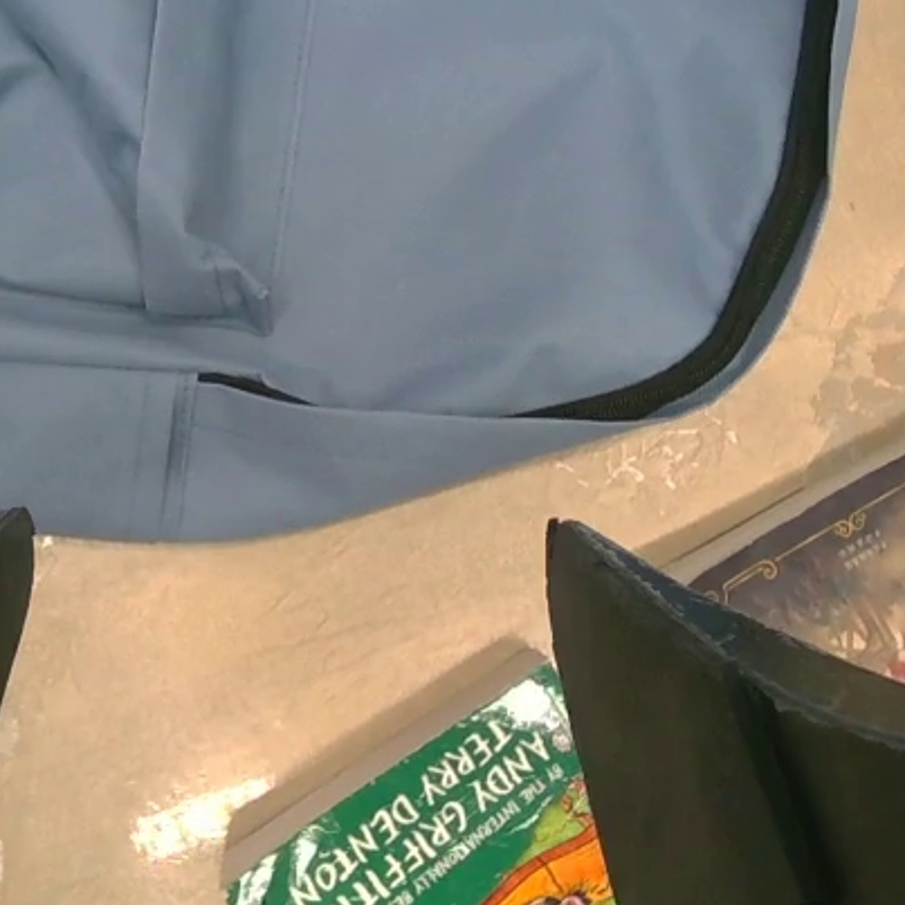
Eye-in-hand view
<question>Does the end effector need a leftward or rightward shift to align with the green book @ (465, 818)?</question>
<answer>Right.</answer>
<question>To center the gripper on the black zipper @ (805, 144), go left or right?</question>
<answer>Right.</answer>
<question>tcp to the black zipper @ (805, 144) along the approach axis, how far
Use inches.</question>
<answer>Roughly 6.9 in.</answer>
